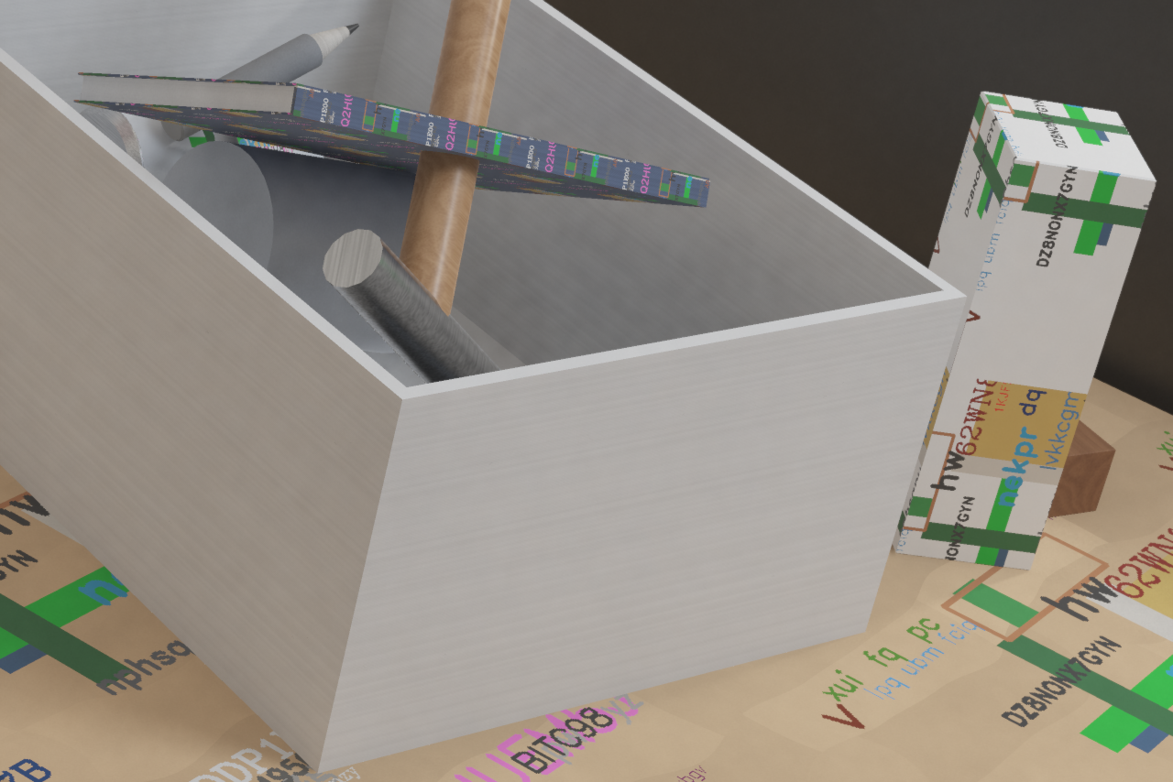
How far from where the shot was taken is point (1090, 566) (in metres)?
1.74

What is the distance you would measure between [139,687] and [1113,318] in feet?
2.15

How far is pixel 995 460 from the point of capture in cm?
169.4

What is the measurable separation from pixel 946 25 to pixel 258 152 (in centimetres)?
47.2

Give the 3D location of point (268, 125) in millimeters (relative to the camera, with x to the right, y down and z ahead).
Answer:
(-132, -110, 1541)

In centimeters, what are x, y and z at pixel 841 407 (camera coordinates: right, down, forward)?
(10.6, 0.7, 155.0)

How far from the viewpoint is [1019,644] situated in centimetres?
166.5

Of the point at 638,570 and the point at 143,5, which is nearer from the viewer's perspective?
the point at 638,570

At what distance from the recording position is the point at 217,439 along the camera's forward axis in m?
1.47

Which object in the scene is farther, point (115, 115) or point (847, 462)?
point (115, 115)

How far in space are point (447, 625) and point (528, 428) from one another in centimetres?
8.9

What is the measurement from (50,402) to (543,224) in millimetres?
297

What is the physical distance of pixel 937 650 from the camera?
164.4 cm

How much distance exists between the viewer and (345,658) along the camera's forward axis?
56.33 inches

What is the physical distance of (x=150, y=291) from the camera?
4.908 ft

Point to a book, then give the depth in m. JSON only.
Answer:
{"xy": [387, 135], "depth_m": 1.497}

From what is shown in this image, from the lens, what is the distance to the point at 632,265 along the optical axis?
5.637 ft

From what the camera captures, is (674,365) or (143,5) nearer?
(674,365)
